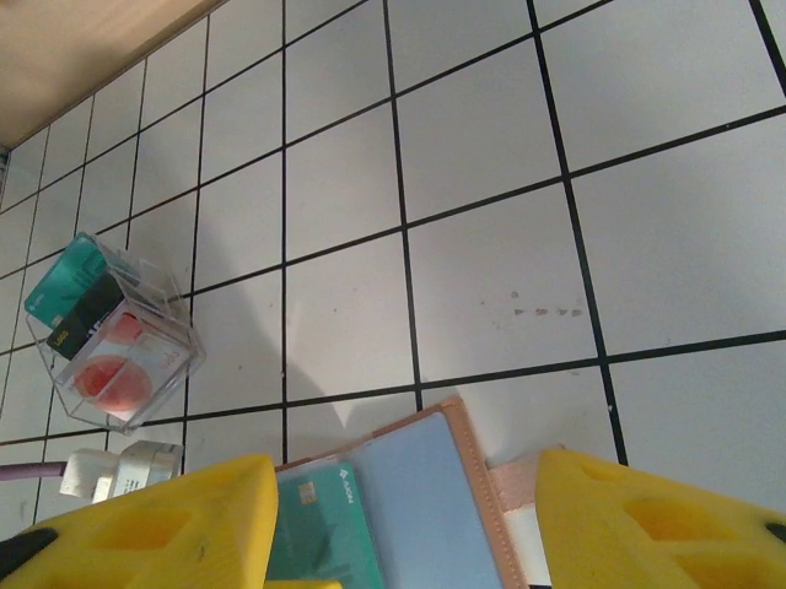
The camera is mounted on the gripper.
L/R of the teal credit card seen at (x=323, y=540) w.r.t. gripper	left
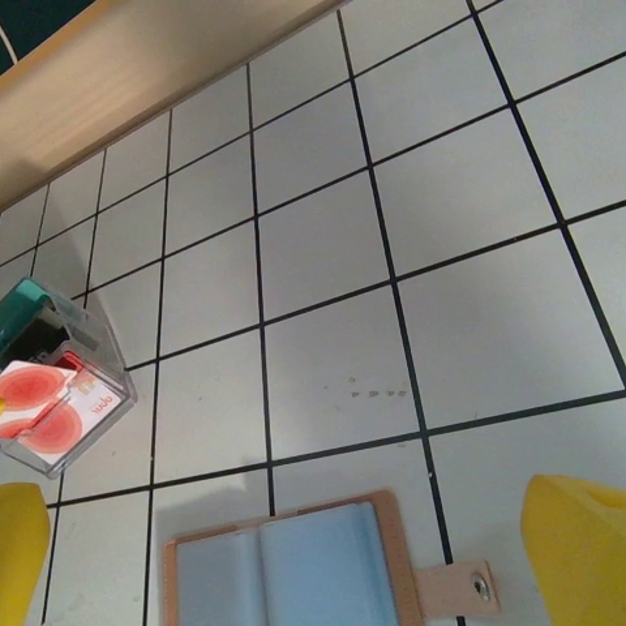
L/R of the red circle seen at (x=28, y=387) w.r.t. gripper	left
